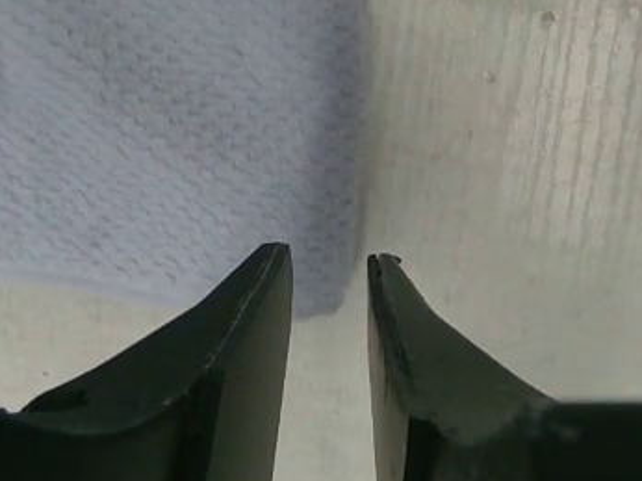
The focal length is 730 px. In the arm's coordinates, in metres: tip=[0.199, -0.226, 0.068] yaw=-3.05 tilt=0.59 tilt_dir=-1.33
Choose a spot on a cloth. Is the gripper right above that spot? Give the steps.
Cloth: pixel (114, 6)
Where the gripper would land: (355, 186)
Error right in the picture ≈ -0.064 m
Error up in the picture ≈ 0.049 m
Picture right, in the arm's axes = (cos(yaw), sin(yaw)) = (cos(-3.05), sin(-3.05)) = (-0.996, -0.091)
Picture up, in the arm's axes = (-sin(yaw), cos(yaw)) = (0.091, -0.996)
Move = error right · picture right + error up · picture up = -0.064 · (-0.996, -0.091) + 0.049 · (0.091, -0.996) = (0.068, -0.043) m
Target = tip + move = (0.199, -0.226) + (0.068, -0.043) = (0.267, -0.269) m
Length of the move = √(0.068² + (-0.043)²) = 0.080 m
Lined up (within 0.02 m)? 0.080 ≥ 0.02, so no
